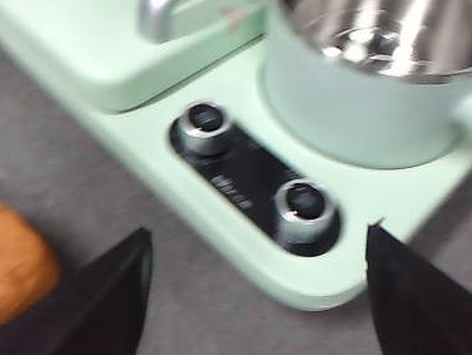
The correct sideways move for the gripper to line up with the orange-brown potato is to the left.
Gripper direction (vertical, image) to get away from the orange-brown potato: up.
